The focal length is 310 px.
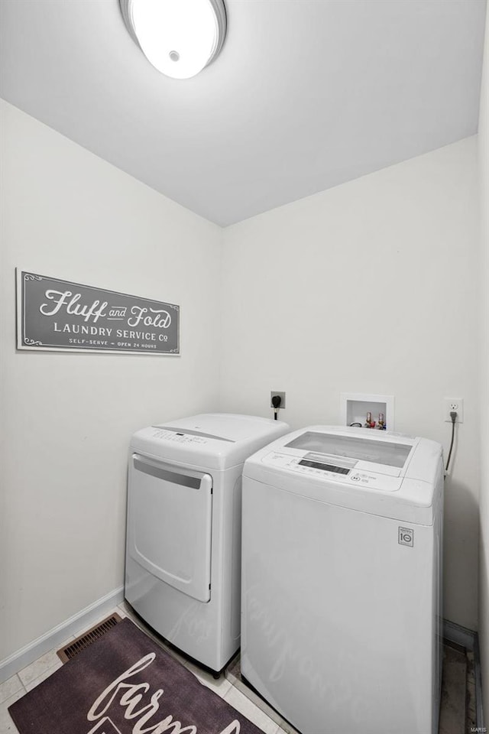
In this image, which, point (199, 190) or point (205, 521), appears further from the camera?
point (199, 190)

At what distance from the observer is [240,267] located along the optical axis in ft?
7.61

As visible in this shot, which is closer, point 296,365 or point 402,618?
point 402,618

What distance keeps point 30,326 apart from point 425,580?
173 centimetres

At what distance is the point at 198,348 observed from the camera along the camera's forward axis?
2.23 m

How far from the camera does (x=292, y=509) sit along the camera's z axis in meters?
1.08

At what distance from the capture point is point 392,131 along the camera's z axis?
144 cm

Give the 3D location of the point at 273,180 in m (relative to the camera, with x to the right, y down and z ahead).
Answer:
(0.17, -1.12, 1.83)

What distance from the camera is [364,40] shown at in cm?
105

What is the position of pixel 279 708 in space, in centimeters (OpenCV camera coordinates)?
(13, 128, 115)

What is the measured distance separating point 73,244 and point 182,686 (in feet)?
6.65

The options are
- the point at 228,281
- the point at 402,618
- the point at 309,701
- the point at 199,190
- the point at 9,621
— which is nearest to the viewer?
the point at 402,618

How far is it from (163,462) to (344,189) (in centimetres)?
185

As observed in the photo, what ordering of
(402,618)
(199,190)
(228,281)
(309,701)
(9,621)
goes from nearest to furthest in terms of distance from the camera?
(402,618) → (309,701) → (9,621) → (199,190) → (228,281)

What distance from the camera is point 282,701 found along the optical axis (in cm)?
114

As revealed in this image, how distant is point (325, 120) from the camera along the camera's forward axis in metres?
1.39

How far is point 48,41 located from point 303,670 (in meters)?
2.35

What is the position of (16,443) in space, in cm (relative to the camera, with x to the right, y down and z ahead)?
(-99, 33, 133)

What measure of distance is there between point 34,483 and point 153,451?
20.9 inches

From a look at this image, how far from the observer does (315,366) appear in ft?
6.36

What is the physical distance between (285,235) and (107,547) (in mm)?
2171

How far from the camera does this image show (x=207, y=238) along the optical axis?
2311 mm

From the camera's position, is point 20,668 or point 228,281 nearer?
point 20,668
